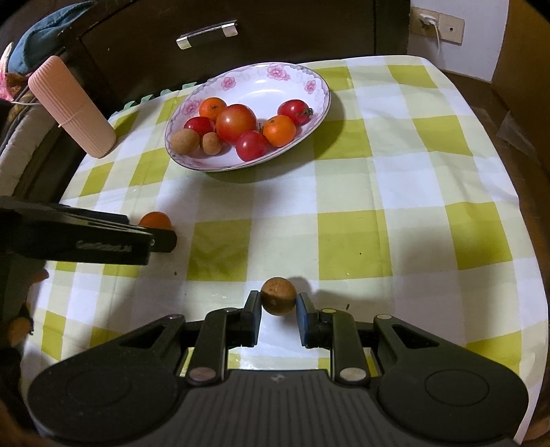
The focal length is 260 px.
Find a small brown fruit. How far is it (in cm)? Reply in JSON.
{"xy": [277, 294], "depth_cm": 14.4}
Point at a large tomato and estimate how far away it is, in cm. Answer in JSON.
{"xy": [235, 120], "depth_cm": 22.1}
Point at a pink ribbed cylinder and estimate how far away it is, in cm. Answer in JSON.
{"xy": [88, 117], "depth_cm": 26.4}
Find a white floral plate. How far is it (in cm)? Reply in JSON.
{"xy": [262, 87], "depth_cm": 28.8}
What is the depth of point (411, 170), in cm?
20.7
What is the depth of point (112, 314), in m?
0.213
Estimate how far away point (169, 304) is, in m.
0.208
